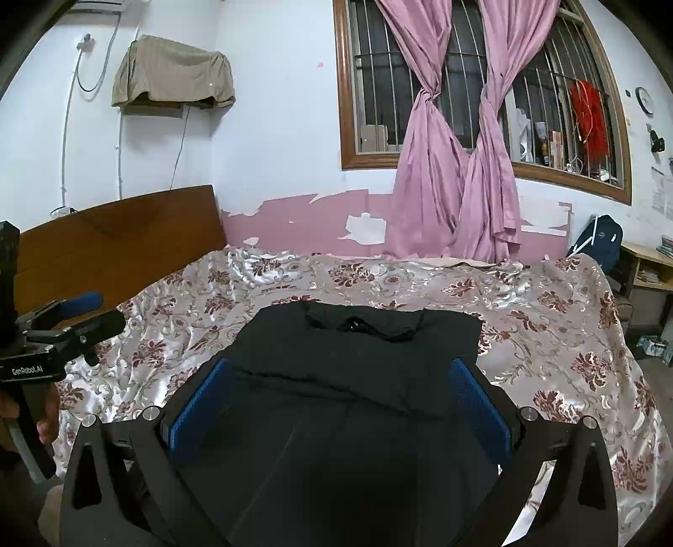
For the spot at pixel (511,349) versus the spot at pixel (282,107), the deeper object is the spot at pixel (282,107).
Comparing how far the spot at pixel (313,495) and the spot at pixel (183,148) are from the camera, the nearer is the spot at pixel (313,495).
The spot at pixel (413,324) sits 0.527 meters from the camera.
Of the two, the spot at pixel (435,474) and the spot at pixel (392,439), the farther is the spot at pixel (392,439).
From the spot at pixel (313,495) to the spot at pixel (183,148) it is 1.702 meters.
The 3D distance between the spot at pixel (282,107) and the spot at pixel (435,474) comes to 1.621 meters.
